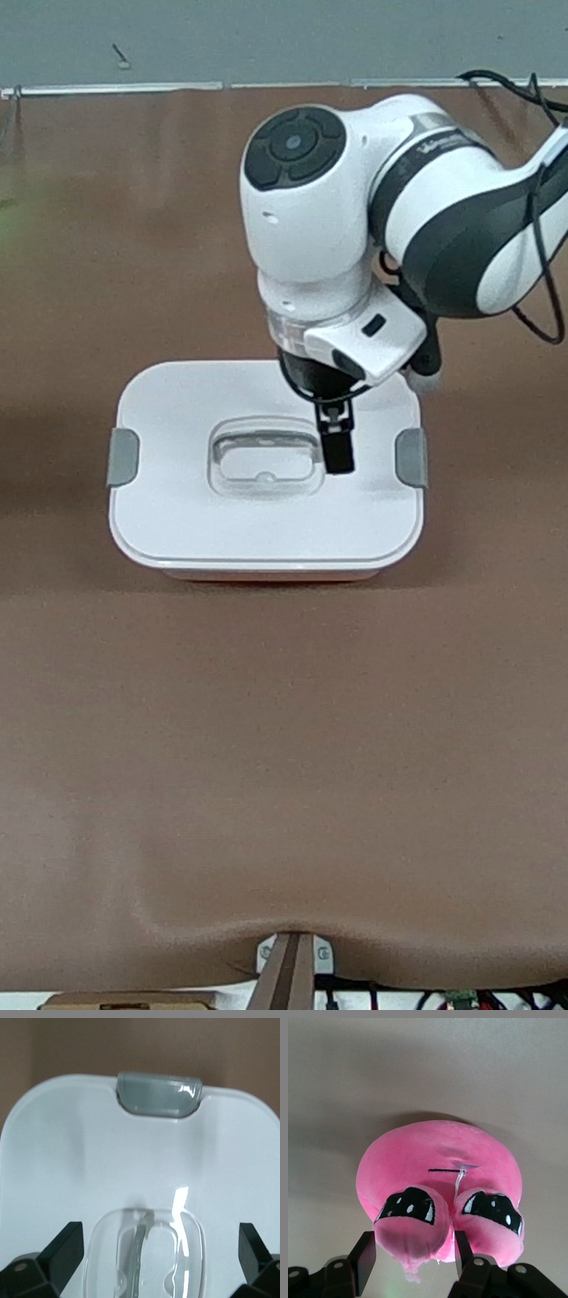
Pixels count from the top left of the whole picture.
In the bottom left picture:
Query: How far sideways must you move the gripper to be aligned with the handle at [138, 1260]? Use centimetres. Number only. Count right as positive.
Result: -2.2
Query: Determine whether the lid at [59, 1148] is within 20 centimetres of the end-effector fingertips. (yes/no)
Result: yes
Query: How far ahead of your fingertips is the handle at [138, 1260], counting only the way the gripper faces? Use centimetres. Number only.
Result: 4.7
